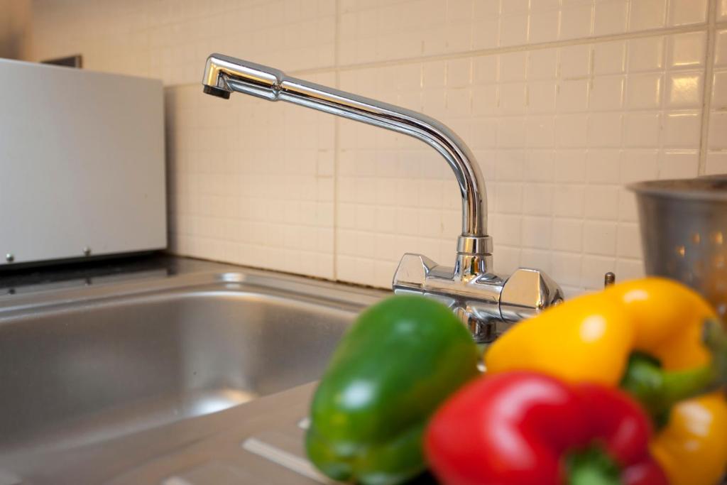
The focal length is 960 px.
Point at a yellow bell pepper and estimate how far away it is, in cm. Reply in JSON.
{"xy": [609, 332], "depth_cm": 43.1}
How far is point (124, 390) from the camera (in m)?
0.83
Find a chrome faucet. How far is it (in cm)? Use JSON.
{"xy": [414, 272], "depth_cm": 72.1}
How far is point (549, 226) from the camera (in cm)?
72.6
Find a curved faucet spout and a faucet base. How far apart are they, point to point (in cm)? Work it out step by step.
Curved faucet spout: pixel (364, 113), depth ≈ 66.8 cm
Faucet base: pixel (478, 291), depth ≈ 67.9 cm
Gap across the image ≈ 14.7 cm
Depth gap = 67.9 - 66.8 = 1.1 cm
Total distance = √(gap across the image² + depth gap²) = √(14.7² + 1.1²) = 14.7 cm
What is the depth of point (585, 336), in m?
0.43
